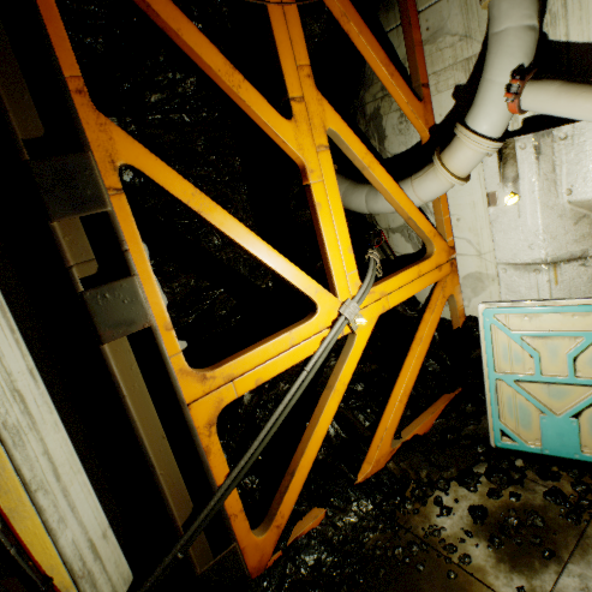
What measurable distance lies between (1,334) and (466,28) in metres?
6.08

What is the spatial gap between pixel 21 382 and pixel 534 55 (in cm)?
619

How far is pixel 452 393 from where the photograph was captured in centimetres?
643

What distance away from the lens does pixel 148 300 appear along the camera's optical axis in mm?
3425

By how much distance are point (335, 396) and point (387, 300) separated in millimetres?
1473

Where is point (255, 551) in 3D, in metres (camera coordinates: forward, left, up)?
(4.35, 0.44, -2.79)

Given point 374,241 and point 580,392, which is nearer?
point 580,392

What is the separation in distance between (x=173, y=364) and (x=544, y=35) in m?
5.37

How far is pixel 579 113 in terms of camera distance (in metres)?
3.74

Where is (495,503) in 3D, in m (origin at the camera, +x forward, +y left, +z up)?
(4.64, -2.39, -2.47)

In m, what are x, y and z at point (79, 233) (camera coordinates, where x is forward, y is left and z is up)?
(3.23, 1.79, 0.53)

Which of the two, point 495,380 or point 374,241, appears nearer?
point 495,380

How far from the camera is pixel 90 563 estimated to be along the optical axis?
346 cm

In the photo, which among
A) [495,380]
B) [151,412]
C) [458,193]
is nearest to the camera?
[151,412]

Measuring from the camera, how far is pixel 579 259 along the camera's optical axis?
4574 millimetres

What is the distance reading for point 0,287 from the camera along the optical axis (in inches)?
122

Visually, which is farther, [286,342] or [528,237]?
[528,237]

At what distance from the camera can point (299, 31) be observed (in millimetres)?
4113

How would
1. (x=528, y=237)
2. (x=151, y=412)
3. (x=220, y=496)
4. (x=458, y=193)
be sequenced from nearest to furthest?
(x=151, y=412) → (x=220, y=496) → (x=528, y=237) → (x=458, y=193)

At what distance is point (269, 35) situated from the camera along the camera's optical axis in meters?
4.01

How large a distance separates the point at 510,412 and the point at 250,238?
4.07 m

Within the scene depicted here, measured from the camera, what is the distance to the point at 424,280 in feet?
18.7

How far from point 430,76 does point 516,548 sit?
5963 mm
